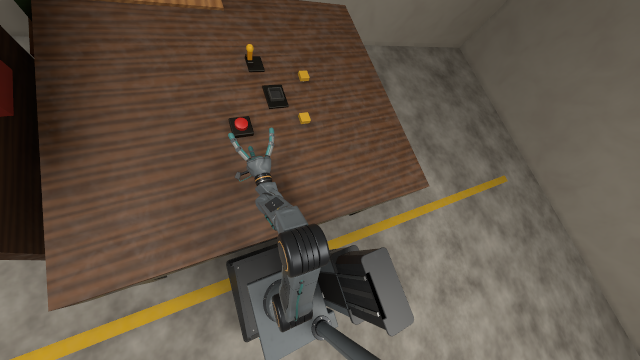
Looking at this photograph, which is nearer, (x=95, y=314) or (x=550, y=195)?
(x=95, y=314)

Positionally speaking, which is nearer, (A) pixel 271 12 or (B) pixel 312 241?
(B) pixel 312 241

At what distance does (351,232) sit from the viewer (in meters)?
1.929

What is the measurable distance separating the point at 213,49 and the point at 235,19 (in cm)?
25.4

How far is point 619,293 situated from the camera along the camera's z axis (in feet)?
8.558

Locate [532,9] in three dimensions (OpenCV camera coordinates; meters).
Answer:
(2.578, -2.068, 2.736)

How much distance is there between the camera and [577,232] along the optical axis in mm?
2812

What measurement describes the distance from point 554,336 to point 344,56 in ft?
10.961

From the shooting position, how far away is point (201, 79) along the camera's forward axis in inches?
40.36

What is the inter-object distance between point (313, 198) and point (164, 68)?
865 millimetres

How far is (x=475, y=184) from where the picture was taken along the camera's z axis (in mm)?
2640

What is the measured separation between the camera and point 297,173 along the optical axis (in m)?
1.025

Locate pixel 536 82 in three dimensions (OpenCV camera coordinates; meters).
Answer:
(2.733, -1.231, 2.848)

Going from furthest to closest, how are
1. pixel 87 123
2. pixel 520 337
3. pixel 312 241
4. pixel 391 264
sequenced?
pixel 520 337 → pixel 87 123 → pixel 391 264 → pixel 312 241

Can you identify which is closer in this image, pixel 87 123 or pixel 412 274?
pixel 87 123

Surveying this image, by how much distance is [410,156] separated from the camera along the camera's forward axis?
128.5 cm

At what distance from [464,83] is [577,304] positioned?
3.000 meters

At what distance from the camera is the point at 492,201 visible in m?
2.638

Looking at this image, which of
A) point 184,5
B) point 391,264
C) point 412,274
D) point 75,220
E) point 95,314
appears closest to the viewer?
point 391,264

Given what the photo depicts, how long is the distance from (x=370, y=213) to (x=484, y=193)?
5.188 feet

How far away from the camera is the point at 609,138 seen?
2.427m

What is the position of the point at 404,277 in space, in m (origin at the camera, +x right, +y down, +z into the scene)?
(0.734, 0.847, 1.959)

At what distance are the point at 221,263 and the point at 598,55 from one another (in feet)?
13.614
